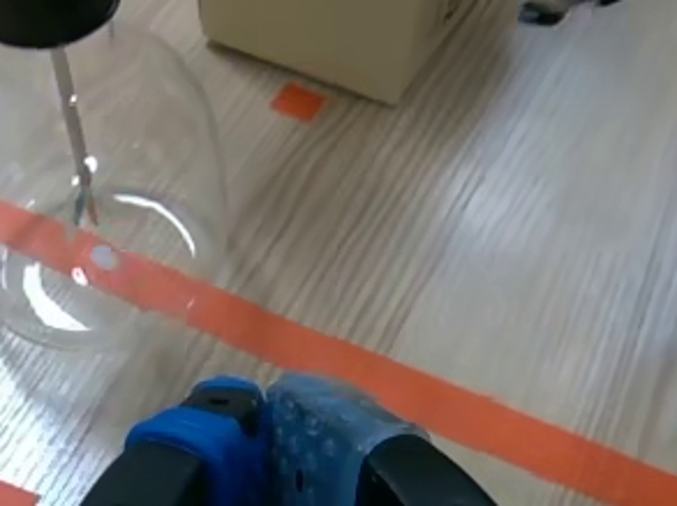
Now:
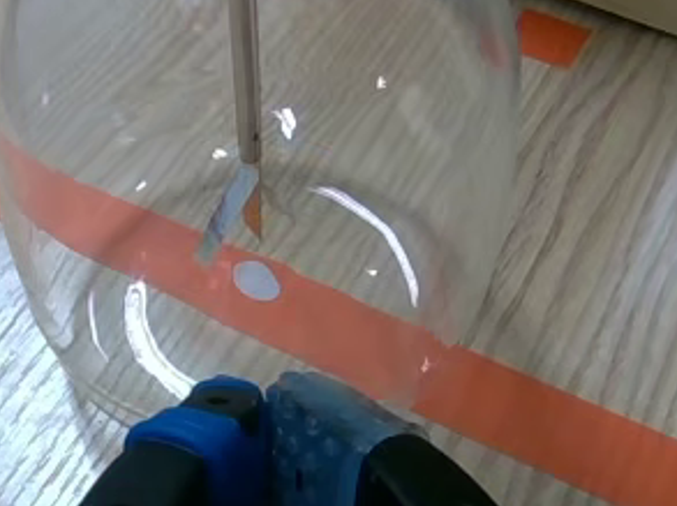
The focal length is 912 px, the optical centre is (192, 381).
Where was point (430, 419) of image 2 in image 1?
[202, 330]
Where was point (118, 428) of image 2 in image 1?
[21, 341]
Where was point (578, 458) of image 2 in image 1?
[283, 350]
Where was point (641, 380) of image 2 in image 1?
[325, 306]
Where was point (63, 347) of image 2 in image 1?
out of view
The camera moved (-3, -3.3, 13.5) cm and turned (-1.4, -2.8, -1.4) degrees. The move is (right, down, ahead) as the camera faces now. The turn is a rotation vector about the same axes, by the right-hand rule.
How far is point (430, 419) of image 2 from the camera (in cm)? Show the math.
Same point in image 1: (202, 330)
Lens distortion: small
Without the rotation = (202, 330) rotated by (1.4, 2.8, 1.4) degrees = (248, 308)
Shift in x = 248 - 430 = -182 px
Pixels from centre = 248 - 192 = 56 px
Depth = (focal length * move right - pixels from centre * move ahead) / shift = (912 * (-3) - 56 * 13.5) / (-182) = (-2736 - 756) / (-182) = -3492 / (-182) = 19.2 cm
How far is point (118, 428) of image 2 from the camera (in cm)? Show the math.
Same point in image 1: (21, 341)
Lens distortion: small
Without the rotation = (21, 341) rotated by (1.4, 2.8, 1.4) degrees = (68, 315)
Shift in y = 315 - 428 = -113 px
Pixels from centre = 315 - 381 = -66 px
Depth = (focal length * move down - pixels from centre * move ahead) / shift = (912 * (-3.3) - (-66) * 13.5) / (-113) = (-3009.6 - (-891)) / (-113) = -2118.6 / (-113) = 18.7 cm
